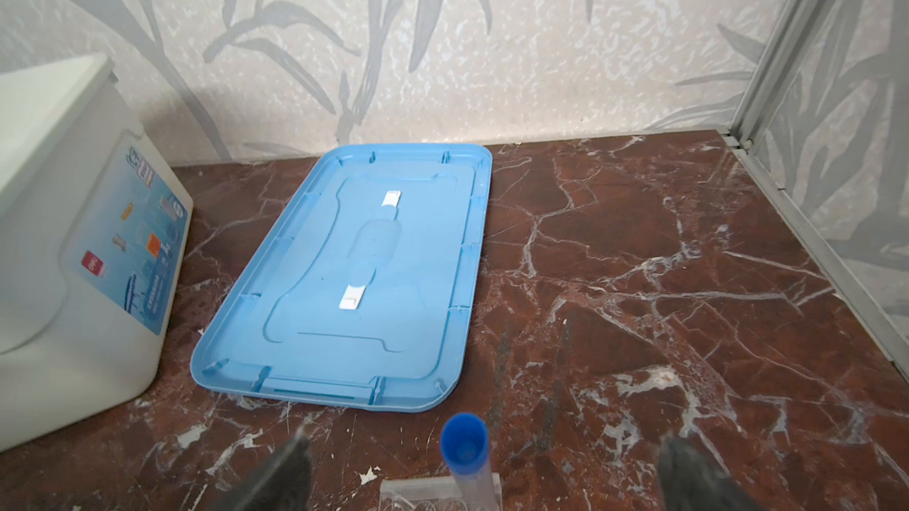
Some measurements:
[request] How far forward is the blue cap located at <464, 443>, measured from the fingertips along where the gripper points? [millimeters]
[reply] About 14 mm.
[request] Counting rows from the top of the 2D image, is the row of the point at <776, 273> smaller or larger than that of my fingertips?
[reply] Smaller.
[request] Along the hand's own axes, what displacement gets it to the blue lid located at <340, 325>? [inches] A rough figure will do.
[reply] Left: 5 in, down: 5 in, forward: 8 in.
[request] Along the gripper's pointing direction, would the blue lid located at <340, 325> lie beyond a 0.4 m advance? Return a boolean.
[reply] False
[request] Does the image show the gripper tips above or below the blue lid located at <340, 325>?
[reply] Below.
